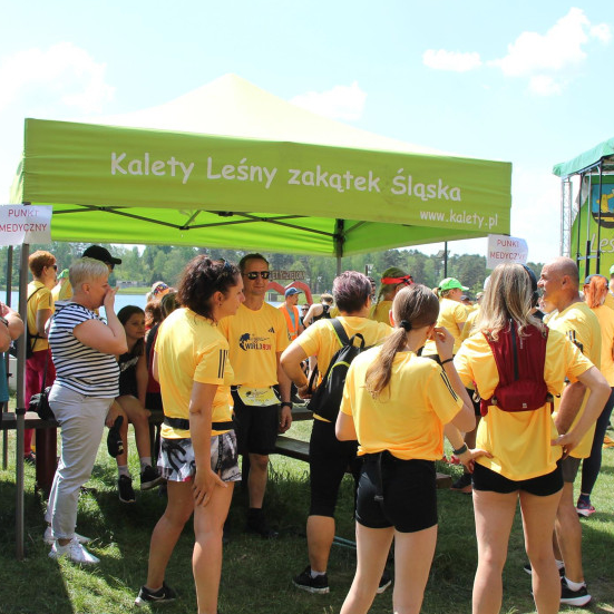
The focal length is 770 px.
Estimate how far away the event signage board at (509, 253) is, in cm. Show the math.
Edge pixels: (487, 251), (528, 251)
Actual size ≈ 26.9 cm
Size in the image = 528 - 487 = 41 px
Distance = focal length × actual size / size in the image = 770 × 26.9 / 41 = 505.2 cm
